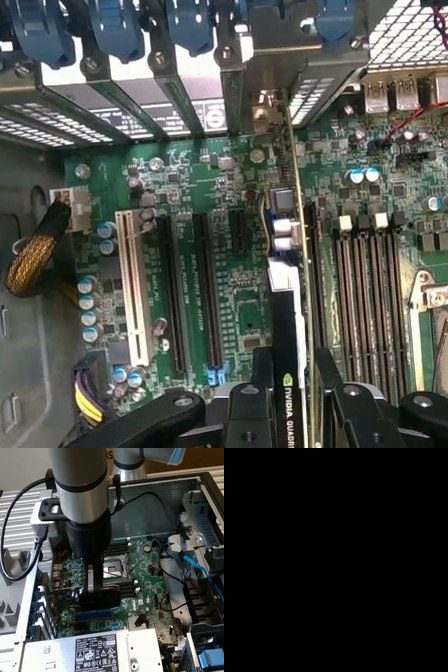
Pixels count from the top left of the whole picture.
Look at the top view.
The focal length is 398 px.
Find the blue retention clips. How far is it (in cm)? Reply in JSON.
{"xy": [123, 21], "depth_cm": 10.5}
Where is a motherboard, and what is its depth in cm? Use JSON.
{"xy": [235, 258], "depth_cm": 23.3}
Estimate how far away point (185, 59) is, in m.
0.120
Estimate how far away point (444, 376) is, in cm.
23.9
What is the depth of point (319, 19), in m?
0.111
